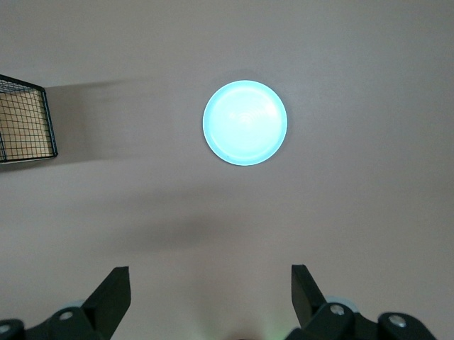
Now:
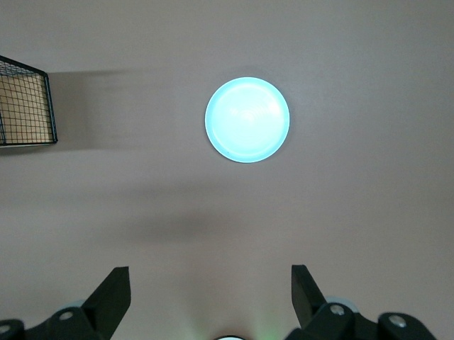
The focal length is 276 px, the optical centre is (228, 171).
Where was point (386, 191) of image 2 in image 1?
[389, 186]
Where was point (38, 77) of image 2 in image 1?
[36, 92]
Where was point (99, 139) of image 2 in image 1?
[99, 150]
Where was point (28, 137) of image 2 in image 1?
[28, 152]
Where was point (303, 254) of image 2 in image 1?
[308, 255]
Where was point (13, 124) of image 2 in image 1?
[12, 140]
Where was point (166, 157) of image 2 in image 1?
[166, 164]
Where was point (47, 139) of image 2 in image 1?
[48, 153]
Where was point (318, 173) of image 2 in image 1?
[318, 171]
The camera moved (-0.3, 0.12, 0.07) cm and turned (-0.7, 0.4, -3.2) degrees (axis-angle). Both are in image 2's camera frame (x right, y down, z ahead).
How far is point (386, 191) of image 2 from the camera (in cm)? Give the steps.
In image 1: (389, 186)
Lens distortion: small
Without the rotation = (389, 186) rotated by (0.7, -0.4, 3.2) degrees = (385, 191)
Parallax in x = 385 − 386 = -1 px, too small to triangulate
Depth ≈ 63.1 cm
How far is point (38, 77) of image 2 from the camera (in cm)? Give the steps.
In image 1: (36, 92)
Lens distortion: small
Without the rotation = (36, 92) rotated by (0.7, -0.4, 3.2) degrees = (37, 77)
Parallax in x = 37 − 38 = -1 px, too small to triangulate
Depth ≈ 59.1 cm
